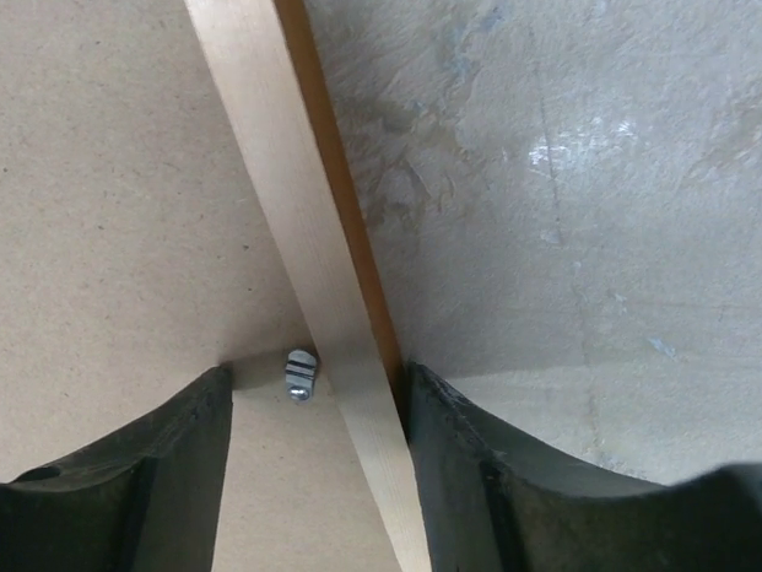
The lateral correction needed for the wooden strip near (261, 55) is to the left.
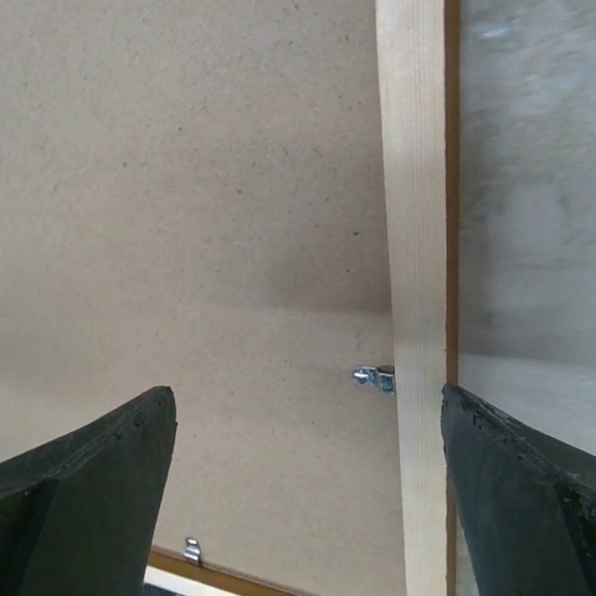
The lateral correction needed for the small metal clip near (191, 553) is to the left.
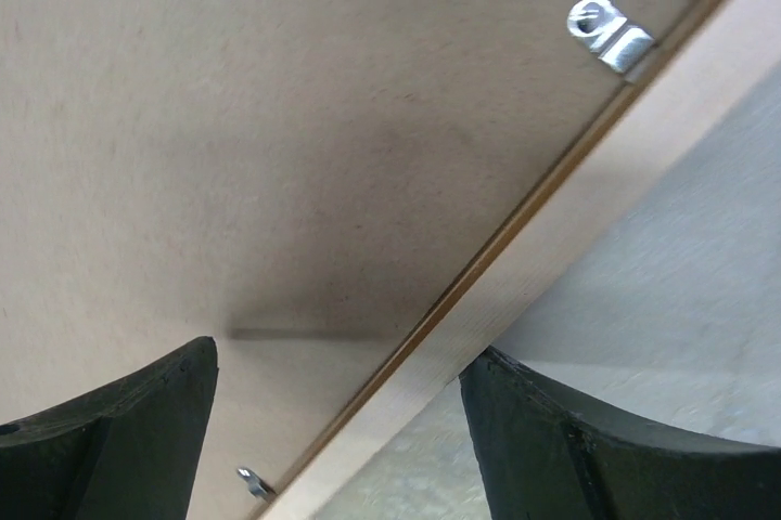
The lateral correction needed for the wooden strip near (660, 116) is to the right.
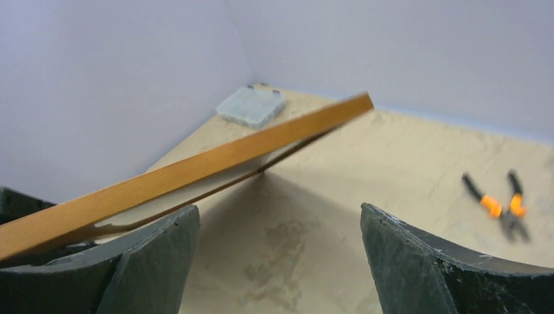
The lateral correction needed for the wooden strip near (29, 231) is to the left.
